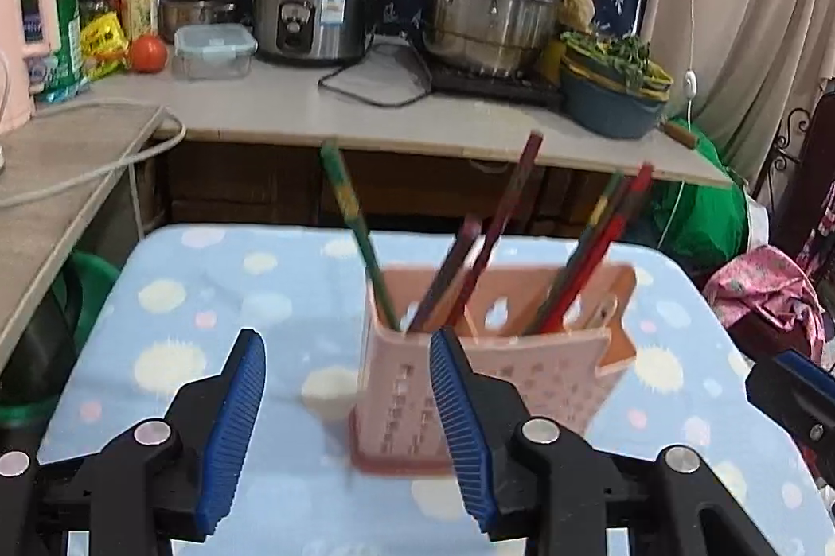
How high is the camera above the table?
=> ~31.8 centimeters.
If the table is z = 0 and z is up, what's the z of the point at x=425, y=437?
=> ~4.8 centimeters.
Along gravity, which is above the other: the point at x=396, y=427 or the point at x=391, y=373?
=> The point at x=391, y=373.
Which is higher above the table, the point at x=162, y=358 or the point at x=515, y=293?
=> The point at x=515, y=293.
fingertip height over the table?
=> ~21.9 centimeters.
